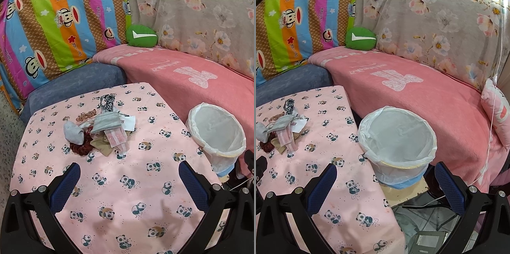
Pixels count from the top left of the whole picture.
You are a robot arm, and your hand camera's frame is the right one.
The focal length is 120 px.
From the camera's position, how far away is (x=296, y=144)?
0.299 m

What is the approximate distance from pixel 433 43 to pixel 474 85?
46.1 cm

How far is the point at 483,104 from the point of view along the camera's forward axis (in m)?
0.487

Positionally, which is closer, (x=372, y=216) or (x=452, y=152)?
(x=372, y=216)

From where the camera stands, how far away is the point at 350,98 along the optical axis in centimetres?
67.7

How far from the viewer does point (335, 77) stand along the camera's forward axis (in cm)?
70.6

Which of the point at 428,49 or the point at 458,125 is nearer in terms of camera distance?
the point at 458,125

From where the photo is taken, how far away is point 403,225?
469mm

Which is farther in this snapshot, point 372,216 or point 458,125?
point 458,125

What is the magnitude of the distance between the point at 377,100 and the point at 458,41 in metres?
0.785

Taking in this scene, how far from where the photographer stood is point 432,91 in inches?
22.23

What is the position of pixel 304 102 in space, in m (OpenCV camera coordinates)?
(-0.347, -0.111, 0.445)

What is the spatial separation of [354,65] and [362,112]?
32.1 centimetres

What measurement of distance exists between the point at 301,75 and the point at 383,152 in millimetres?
796

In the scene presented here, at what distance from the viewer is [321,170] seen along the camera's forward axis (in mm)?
263

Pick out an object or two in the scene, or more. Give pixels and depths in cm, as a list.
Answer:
- tiled floor (425, 220): 74.3 cm

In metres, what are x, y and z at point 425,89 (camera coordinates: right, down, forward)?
(0.216, -0.193, 0.567)

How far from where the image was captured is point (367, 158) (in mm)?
311
